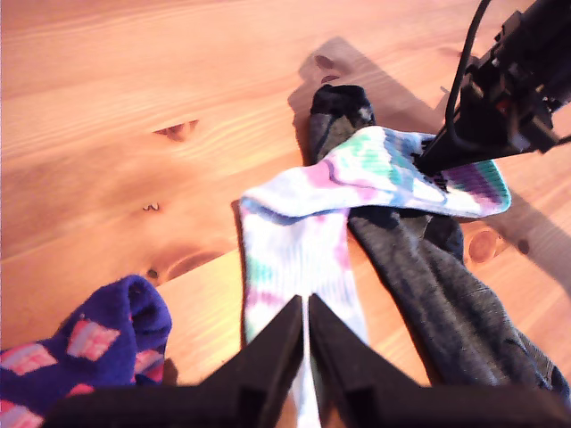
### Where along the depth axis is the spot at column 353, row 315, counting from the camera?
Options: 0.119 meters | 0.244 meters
0.244 meters

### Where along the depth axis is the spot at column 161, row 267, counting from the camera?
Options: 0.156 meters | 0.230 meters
0.230 meters

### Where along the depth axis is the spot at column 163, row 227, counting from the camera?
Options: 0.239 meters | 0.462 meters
0.239 meters

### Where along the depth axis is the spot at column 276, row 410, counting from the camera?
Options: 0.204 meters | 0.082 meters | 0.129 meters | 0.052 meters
0.082 meters

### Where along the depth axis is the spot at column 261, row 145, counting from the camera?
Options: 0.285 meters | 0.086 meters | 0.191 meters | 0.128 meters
0.285 meters

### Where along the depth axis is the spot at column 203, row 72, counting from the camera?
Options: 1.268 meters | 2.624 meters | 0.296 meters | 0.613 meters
0.296 meters

